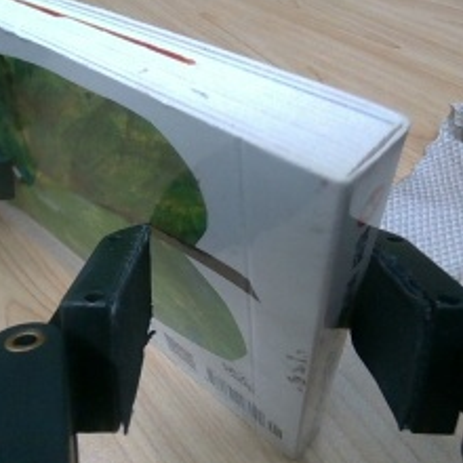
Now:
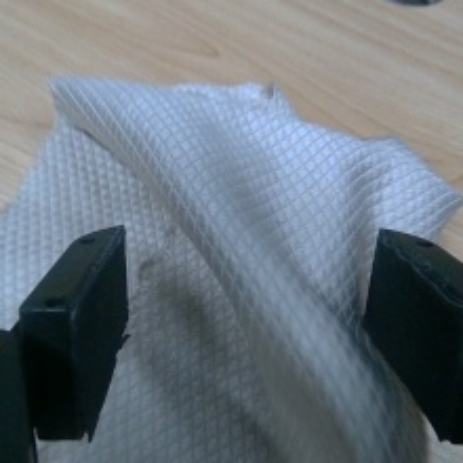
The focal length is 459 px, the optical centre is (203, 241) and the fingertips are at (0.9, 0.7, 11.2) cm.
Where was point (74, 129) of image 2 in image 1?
[454, 139]
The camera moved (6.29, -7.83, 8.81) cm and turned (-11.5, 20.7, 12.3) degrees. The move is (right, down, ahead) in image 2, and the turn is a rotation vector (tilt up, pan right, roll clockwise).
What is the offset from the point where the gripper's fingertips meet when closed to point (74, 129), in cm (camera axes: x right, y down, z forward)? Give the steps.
Match in image 1: (454, 139)
Lens distortion: small
Corrected for the turn = (454, 139) rotated by (11.5, -20.7, -12.3) degrees = (243, 21)
Disparity in x = 243 − 74 = 169 px
Pixels from centre = 243 − 203 = 40 px
Depth = (focal length × move right − pixels from centre × move ahead) ÷ disparity = (459 × 6.29 − 40 × 8.81) ÷ 169 = (2887.11 − 352.4) ÷ 169 = 2534.71 ÷ 169 = 15.0 cm
Right of the camera = (x − centre x) × depth ÷ focal length = (74 − 203) × 15.0 ÷ 459 = -4.2 cm
Down from the camera = (y − centre y) × depth ÷ focal length = (129 − 241) × 15.0 ÷ 459 = -3.7 cm
Offset = (right, down, depth) − fingertips = (-4.2, -3.7, 15.0) − (0.9, 0.7, 11.2) = (-5.1, -4.4, 3.8) cm
If I closed now, would that point be between the fingertips? no
